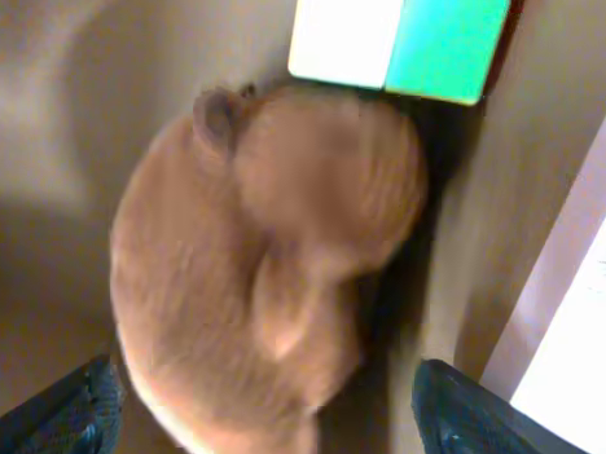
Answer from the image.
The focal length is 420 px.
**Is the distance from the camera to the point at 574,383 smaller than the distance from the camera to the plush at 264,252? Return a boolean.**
False

